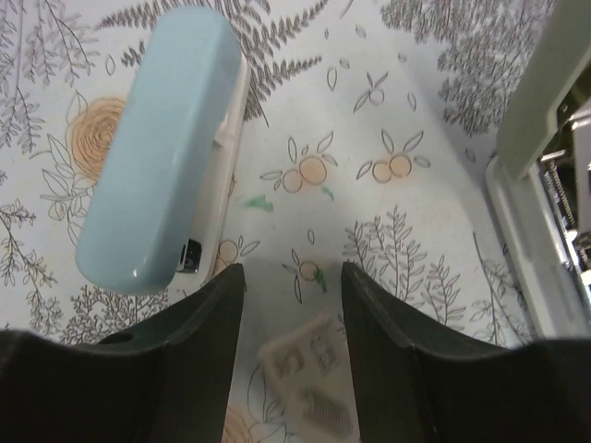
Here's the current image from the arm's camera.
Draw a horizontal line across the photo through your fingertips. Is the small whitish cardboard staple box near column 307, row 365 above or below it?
below
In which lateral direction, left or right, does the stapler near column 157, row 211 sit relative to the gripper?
left
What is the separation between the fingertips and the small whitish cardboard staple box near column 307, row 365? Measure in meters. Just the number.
0.040
